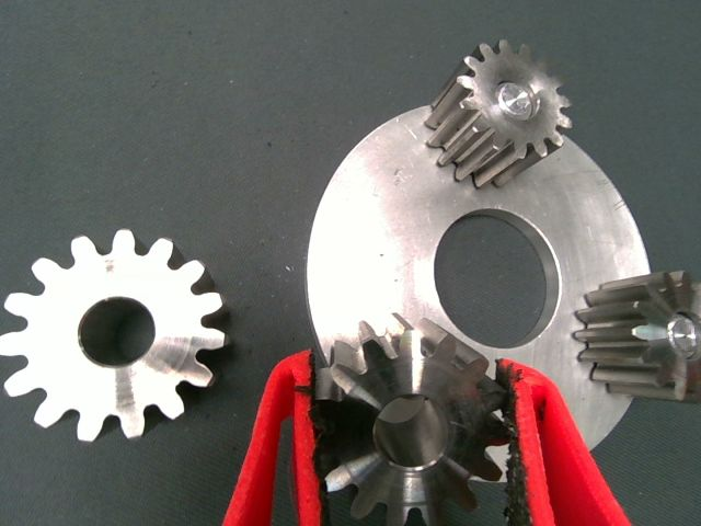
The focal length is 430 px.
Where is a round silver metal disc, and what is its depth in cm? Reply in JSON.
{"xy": [390, 203], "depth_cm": 14.4}
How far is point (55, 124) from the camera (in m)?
0.14
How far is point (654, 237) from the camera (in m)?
0.19
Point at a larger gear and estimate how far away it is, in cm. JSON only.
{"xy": [417, 393], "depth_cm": 8.2}
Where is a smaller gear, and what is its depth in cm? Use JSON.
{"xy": [497, 119], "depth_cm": 14.2}
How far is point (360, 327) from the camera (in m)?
0.13
